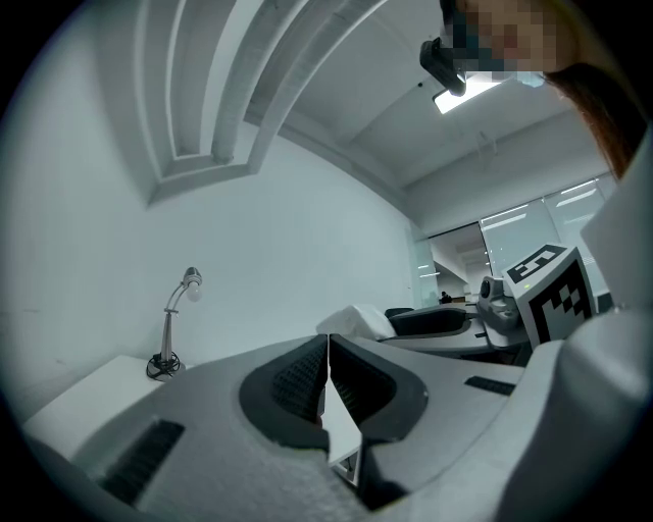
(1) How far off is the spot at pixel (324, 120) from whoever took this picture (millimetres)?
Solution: ~1595 millimetres.
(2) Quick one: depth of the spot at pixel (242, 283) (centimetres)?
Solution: ~70.4 centimetres.
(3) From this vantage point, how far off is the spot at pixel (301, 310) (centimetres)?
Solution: ~85.7 centimetres.
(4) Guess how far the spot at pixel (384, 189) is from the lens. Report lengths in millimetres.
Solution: ~2193 millimetres.
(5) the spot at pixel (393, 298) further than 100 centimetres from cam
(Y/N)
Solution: Y.
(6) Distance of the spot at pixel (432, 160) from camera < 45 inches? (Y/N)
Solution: N.
